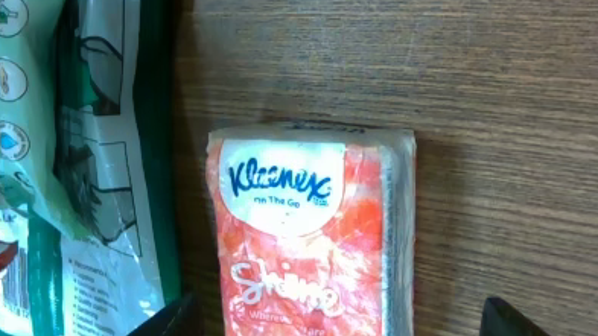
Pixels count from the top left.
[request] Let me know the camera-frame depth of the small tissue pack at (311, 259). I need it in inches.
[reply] Depth: 5.0 in.
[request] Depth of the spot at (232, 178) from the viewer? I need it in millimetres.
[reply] Roughly 133 mm.
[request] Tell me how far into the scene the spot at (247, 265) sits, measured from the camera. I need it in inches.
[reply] 5.4 in, roughly.
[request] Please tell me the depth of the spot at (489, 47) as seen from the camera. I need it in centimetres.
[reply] It's 12.0 cm away.
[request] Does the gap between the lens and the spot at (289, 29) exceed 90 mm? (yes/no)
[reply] yes
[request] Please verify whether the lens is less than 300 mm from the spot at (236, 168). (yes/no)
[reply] yes
